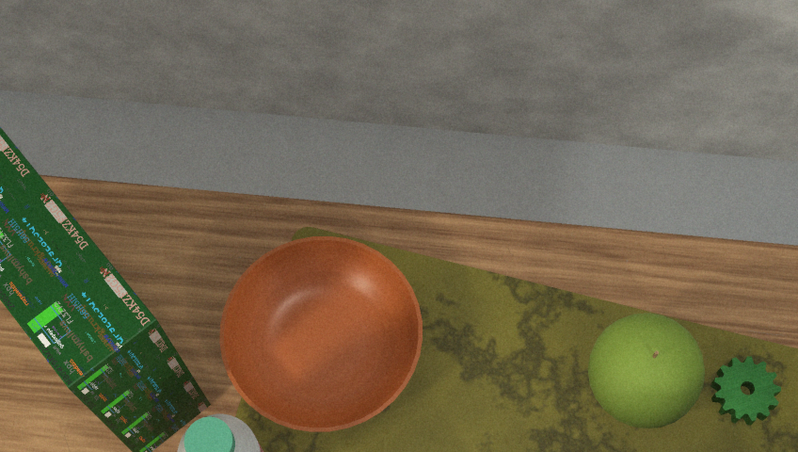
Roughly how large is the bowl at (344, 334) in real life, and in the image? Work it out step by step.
Actual size ~ 14.4 cm
Edges: (220, 334), (422, 334)
Size in pixels = 422 - 220 = 202 px
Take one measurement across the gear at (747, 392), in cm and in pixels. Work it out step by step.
Actual size ~ 4.7 cm
Edges: (721, 366), (769, 414)
Size in pixels = sqrt((769 - 721)**2 + (414 - 366)**2) = 68 px
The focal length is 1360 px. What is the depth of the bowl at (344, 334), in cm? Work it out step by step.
Depth = focal length * actual size / size in pixels = 1360 * 14.4 / 202 = 97.0 cm
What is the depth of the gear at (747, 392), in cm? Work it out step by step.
Depth = focal length * actual size / size in pixels = 1360 * 4.7 / 68 = 94.0 cm
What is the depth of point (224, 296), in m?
1.017
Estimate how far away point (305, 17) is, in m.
1.488
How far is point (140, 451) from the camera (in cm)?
95.7
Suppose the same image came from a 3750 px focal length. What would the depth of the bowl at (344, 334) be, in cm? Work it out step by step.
Depth = focal length * actual size / size in pixels = 3750 * 14.4 / 202 = 267.3 cm
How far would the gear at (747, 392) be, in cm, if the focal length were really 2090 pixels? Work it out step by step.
Depth = focal length * actual size / size in pixels = 2090 * 4.7 / 68 = 144.5 cm
